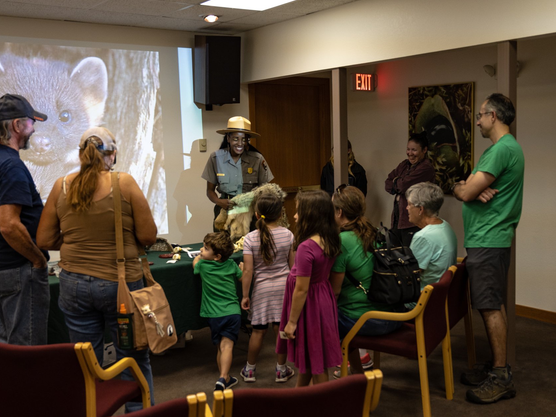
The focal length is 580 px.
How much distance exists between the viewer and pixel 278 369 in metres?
3.63

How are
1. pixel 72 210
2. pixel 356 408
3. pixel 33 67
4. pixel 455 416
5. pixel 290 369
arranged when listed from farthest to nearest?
pixel 33 67 > pixel 290 369 > pixel 455 416 > pixel 72 210 > pixel 356 408

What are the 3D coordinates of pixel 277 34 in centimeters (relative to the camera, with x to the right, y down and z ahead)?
(0, -169, 558)

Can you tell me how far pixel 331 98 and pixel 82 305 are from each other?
16.8ft

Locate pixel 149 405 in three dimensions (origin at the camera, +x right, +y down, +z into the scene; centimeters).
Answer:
(-53, 81, 240)

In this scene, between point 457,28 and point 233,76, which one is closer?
point 457,28

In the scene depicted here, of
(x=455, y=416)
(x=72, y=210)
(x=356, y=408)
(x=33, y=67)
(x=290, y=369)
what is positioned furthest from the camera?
(x=33, y=67)

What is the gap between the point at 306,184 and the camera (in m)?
6.92

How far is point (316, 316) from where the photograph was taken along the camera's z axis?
2.77 metres

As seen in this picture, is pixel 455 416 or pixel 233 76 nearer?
pixel 455 416

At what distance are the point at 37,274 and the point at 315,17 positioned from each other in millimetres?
3388

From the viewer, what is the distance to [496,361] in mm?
3254

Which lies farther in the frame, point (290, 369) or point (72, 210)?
point (290, 369)

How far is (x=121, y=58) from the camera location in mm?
5494

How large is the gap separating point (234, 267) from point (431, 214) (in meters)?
1.25

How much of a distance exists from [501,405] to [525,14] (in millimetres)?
2301

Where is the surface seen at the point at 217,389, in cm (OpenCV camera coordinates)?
(-36, 107, 344)

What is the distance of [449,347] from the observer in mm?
3160

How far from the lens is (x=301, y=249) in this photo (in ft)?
8.75

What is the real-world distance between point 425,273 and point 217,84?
3332 millimetres

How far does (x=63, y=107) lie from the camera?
5247 millimetres

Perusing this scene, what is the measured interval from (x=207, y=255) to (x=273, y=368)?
95 centimetres

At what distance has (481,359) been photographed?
3.91 meters
